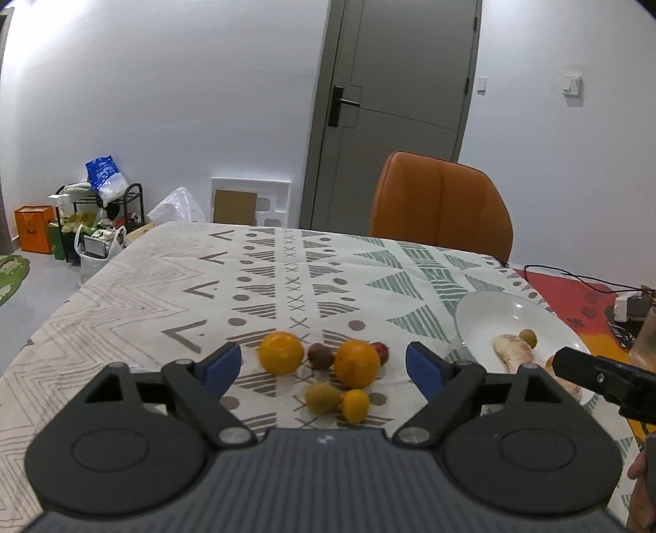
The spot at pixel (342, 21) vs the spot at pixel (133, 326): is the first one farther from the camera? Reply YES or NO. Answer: YES
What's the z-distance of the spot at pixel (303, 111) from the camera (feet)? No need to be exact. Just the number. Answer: 5
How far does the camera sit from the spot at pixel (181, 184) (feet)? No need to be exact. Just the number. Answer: 5
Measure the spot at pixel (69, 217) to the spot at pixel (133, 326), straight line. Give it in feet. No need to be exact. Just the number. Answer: 6
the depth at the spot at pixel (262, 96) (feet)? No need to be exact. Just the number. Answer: 5
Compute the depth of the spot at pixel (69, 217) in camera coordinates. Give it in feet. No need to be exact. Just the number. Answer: 5
